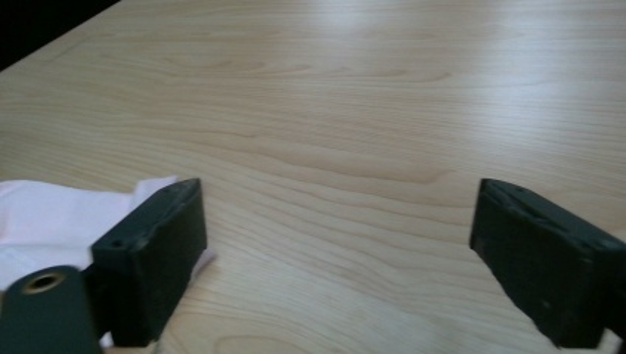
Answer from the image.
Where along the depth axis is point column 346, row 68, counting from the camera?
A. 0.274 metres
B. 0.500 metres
A
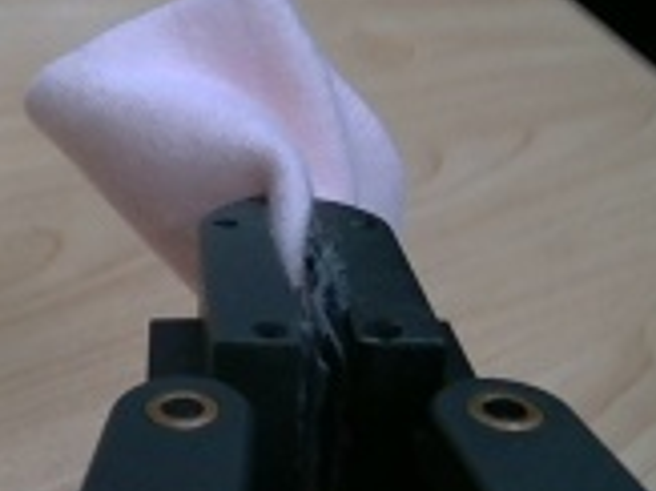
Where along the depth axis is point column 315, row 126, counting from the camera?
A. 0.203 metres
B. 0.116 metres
B
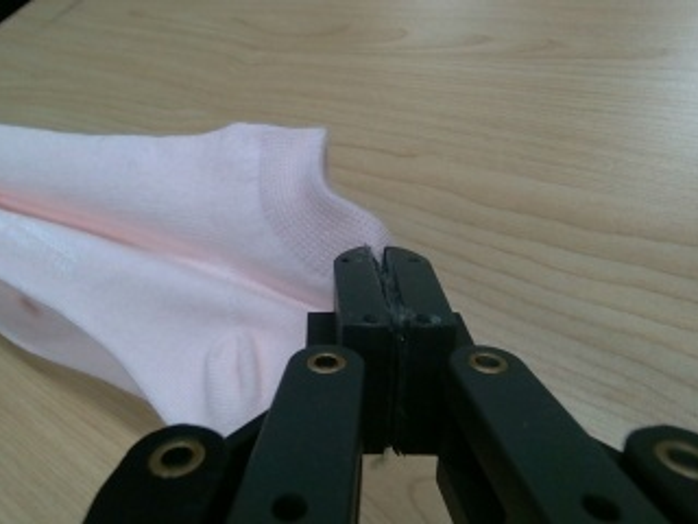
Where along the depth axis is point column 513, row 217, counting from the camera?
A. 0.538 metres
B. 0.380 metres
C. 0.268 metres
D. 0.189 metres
D
